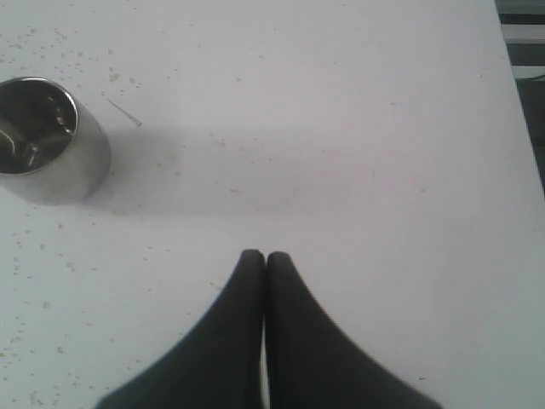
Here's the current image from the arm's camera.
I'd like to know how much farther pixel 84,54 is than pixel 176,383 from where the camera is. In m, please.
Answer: 0.331 m.
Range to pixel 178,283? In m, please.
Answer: 0.323 m.
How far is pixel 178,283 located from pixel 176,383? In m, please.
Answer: 0.273 m.
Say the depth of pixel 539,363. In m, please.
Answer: 0.316 m.
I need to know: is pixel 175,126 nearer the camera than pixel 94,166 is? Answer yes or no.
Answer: No.
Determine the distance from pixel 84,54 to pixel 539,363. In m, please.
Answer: 0.457 m.
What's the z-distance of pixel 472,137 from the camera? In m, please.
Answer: 0.383 m.
